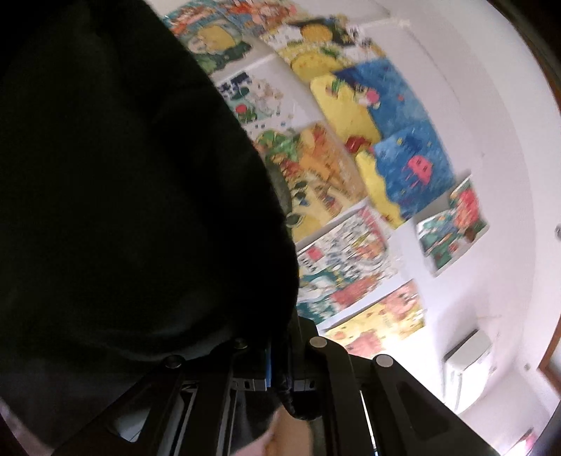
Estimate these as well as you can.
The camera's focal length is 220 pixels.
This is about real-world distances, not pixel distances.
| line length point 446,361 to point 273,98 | 133.6 centimeters |
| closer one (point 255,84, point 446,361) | point 255,84 |
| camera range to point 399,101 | 49.4 centimeters |
